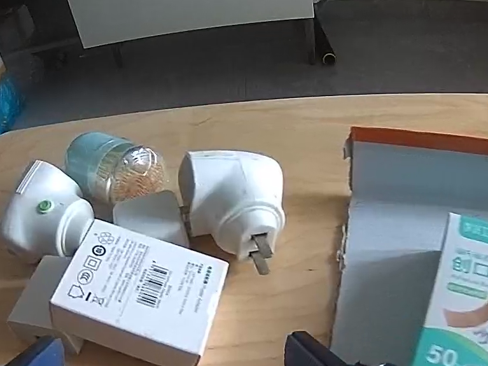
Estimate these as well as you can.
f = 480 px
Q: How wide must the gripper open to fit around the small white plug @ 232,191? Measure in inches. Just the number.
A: 2.0
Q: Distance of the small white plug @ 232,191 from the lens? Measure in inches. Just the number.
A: 9.6
